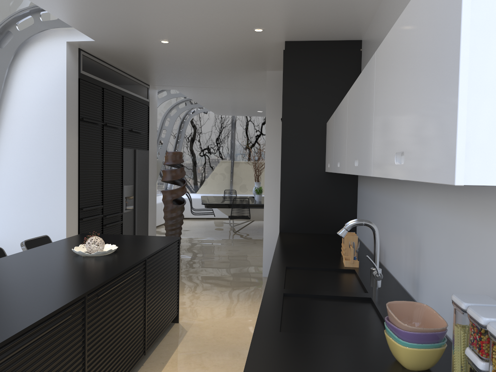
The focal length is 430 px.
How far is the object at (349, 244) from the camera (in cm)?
336.8
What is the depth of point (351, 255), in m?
3.08
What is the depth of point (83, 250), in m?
3.33
